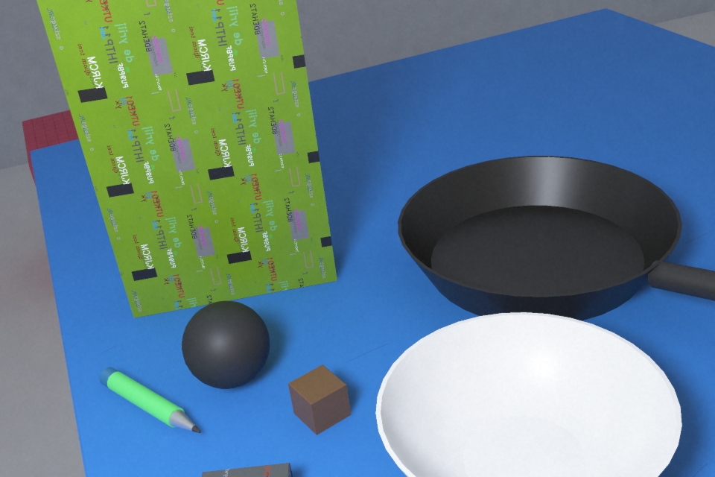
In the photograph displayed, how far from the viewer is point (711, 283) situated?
61.6cm

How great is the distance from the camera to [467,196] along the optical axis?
0.824 meters

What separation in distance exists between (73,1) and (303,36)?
2.728m

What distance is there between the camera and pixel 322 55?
10.904 feet

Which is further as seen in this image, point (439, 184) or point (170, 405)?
point (439, 184)

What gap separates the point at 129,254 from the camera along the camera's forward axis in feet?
2.339

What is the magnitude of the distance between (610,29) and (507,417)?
0.849m

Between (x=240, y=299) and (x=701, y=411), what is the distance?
390mm

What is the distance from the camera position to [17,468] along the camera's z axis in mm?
1779

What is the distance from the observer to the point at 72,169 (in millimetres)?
1036

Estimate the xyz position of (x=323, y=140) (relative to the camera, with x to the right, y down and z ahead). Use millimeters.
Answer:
(-41, -120, 1028)

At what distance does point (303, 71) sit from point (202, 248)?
0.177 m

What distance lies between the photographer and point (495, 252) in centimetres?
76.6

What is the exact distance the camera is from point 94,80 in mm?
635

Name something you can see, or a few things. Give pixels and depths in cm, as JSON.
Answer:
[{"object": "ball", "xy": [226, 344], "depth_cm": 61.0}, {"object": "pan", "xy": [546, 237], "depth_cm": 77.8}]

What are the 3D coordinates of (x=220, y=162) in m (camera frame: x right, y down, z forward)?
(-0.112, -0.062, 0.684)

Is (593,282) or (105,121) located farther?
(593,282)
